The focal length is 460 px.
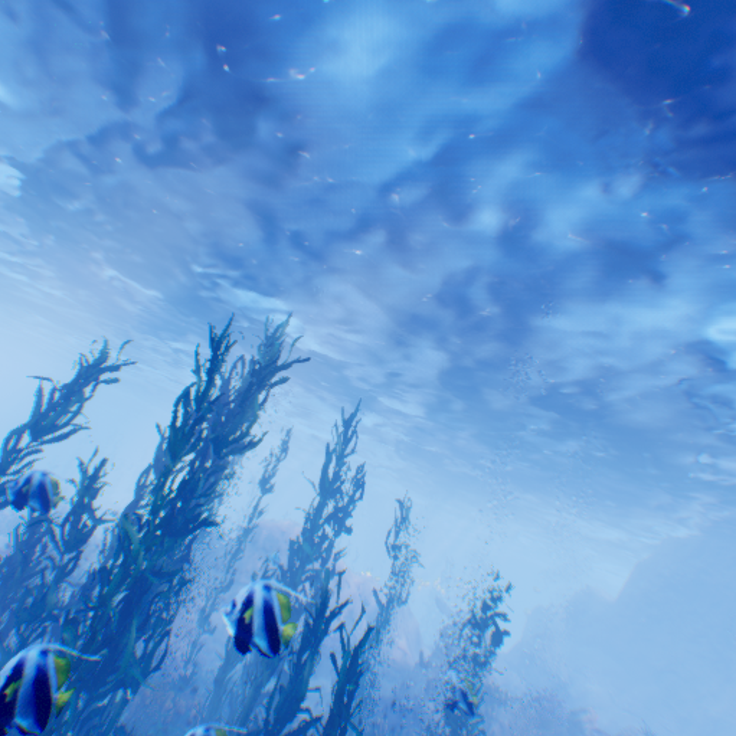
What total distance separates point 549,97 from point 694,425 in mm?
12861

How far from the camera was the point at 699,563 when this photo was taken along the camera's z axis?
27.0 m

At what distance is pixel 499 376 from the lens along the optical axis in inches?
664

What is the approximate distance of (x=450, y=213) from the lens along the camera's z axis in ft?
33.1

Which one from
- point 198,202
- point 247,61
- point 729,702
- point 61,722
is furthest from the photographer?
point 729,702

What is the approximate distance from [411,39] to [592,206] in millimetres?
4437

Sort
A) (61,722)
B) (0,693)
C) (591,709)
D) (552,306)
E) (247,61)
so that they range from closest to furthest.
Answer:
1. (0,693)
2. (61,722)
3. (247,61)
4. (552,306)
5. (591,709)

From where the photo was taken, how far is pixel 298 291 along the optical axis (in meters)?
16.0

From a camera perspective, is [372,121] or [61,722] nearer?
[61,722]

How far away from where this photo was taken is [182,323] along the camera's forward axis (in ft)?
78.4

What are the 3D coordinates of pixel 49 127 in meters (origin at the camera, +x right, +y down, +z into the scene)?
(-8.56, -6.48, 12.09)

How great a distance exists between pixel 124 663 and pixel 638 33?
1076 cm

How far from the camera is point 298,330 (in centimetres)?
1933

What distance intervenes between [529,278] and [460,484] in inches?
1165

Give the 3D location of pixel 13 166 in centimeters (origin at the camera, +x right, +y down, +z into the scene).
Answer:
(-1155, -659, 1467)

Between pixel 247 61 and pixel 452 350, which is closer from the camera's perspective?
pixel 247 61

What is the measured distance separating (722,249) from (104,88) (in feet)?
43.3

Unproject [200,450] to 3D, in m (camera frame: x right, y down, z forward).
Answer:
(-2.74, 1.33, 7.54)

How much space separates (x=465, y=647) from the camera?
382 inches

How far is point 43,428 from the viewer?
809 centimetres

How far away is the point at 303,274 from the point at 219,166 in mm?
4365

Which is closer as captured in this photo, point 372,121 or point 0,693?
point 0,693

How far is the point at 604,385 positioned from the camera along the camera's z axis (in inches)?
584
